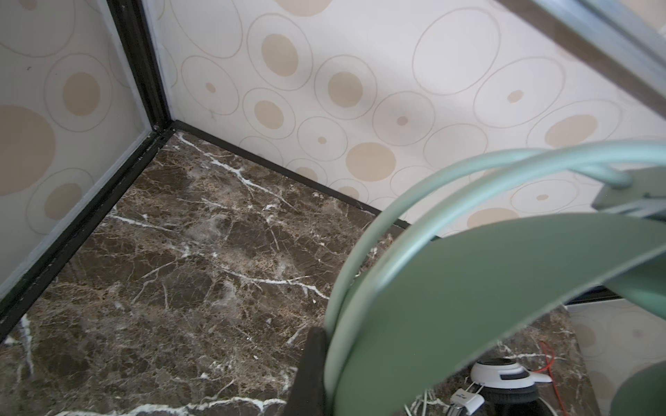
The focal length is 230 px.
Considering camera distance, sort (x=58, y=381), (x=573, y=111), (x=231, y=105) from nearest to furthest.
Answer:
(x=58, y=381)
(x=573, y=111)
(x=231, y=105)

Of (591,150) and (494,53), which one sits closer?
(591,150)

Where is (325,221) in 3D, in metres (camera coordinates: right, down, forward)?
(-0.011, 0.027, 0.502)

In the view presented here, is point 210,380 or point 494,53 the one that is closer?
point 494,53

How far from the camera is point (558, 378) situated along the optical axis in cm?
54.9

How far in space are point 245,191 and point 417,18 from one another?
1.244 ft

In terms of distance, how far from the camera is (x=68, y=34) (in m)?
0.289

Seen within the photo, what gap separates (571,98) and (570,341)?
634 mm

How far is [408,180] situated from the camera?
0.512m

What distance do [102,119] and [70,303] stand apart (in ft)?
0.871

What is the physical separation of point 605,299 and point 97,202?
1213 millimetres

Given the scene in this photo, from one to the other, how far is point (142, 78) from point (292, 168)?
302 millimetres

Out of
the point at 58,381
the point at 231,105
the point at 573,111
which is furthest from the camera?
the point at 231,105

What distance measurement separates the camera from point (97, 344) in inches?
11.82

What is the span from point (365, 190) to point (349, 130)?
16.2 cm

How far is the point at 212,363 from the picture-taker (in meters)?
0.334

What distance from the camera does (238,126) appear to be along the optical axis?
0.485 meters

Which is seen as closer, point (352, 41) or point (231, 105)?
point (352, 41)

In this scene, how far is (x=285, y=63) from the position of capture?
36.6cm

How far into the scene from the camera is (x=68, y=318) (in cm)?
30.1

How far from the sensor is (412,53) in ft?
1.051

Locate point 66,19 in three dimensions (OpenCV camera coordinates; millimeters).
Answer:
(-320, -214, 282)

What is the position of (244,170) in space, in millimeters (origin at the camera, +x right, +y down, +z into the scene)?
(-178, -72, 484)
